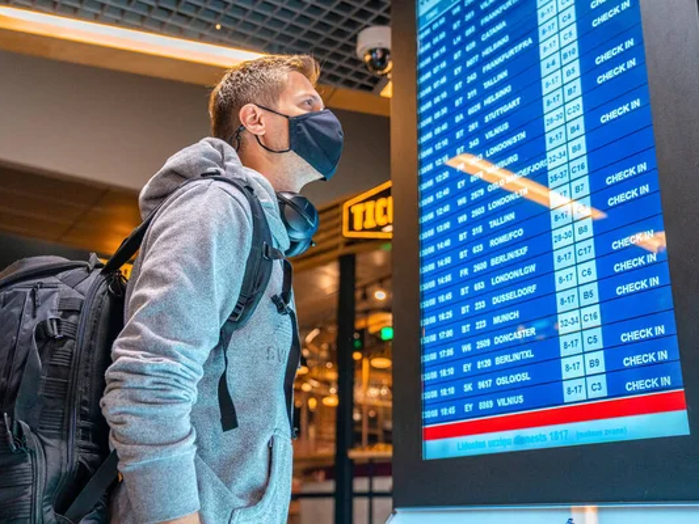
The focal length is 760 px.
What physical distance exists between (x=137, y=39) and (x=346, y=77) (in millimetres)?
1119

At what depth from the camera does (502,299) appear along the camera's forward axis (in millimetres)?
1838

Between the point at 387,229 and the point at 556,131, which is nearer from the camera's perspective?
the point at 556,131

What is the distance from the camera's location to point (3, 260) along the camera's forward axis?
4.96 m

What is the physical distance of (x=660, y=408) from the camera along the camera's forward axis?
1.43 metres

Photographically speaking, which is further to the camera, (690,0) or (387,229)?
(387,229)

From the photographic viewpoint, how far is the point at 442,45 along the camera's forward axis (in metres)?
2.27

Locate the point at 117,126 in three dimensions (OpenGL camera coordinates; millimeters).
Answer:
(-1629, 953, -5339)

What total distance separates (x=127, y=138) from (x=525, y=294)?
420cm

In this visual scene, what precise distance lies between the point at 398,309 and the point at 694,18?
1084 millimetres

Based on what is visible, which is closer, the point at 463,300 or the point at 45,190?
the point at 463,300

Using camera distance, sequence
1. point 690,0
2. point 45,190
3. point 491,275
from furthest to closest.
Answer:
point 45,190, point 491,275, point 690,0

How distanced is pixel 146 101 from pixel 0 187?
117cm

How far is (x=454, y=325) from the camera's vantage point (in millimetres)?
1987

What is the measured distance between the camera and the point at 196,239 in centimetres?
127

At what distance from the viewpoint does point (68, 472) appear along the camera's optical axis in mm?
1205

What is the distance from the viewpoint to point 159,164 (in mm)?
5468

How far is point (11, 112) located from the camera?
4980mm

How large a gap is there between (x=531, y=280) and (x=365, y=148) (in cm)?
432

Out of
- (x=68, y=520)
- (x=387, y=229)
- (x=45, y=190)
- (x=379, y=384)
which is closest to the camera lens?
(x=68, y=520)

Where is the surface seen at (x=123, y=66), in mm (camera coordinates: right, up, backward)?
(-1407, 1223, -4745)

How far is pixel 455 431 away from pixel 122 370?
1016mm

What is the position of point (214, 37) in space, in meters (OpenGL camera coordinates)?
(-0.66, 1.11, -3.75)
